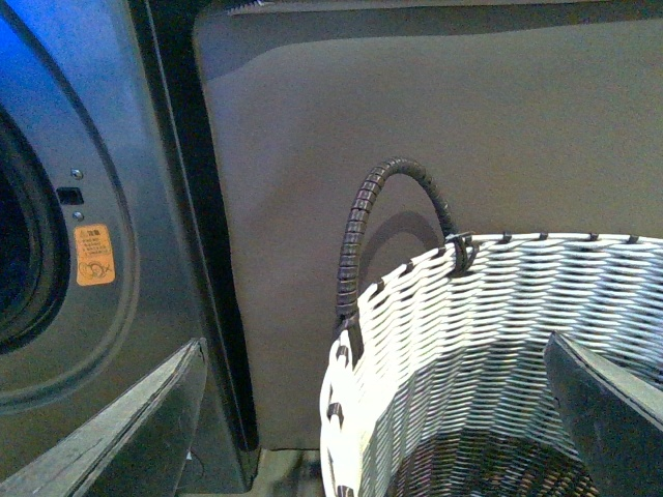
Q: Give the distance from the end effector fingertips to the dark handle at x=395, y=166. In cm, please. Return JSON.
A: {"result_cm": 18.5}
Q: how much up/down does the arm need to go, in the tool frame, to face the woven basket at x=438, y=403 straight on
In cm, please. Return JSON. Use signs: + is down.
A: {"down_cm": 27.6}
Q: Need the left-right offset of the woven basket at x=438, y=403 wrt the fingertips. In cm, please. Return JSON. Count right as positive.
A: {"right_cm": 10.1}
